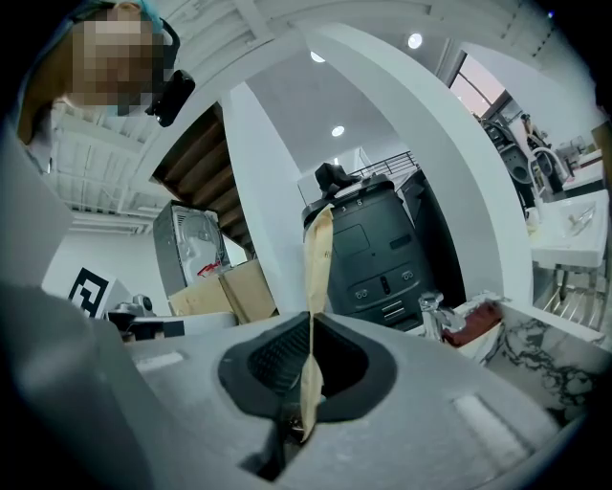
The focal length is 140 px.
### Range to the thin tan packet at pixel column 317, row 259?
0.3 feet from the camera.

### Say the depth of the point at column 345, row 136.
16.4 feet.

### The point at column 230, row 200 is further than the point at column 403, row 321 by how much?
Just about 4.3 feet.

### Distance from the thin tan packet at pixel column 317, row 259 to the point at column 230, row 200?
I'd say 7.3 feet.

